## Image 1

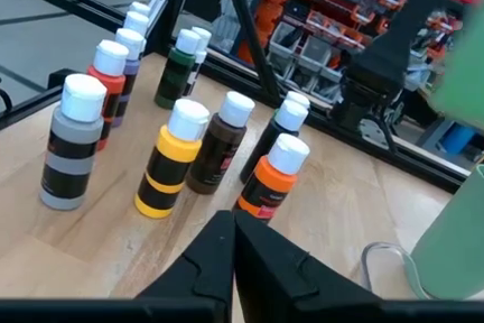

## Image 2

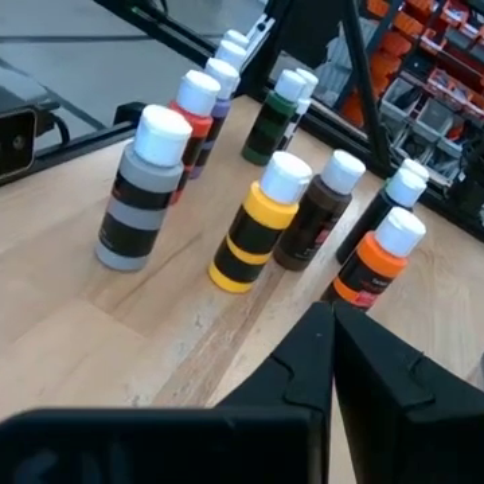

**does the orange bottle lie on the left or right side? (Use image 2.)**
Right

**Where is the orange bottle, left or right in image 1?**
Left

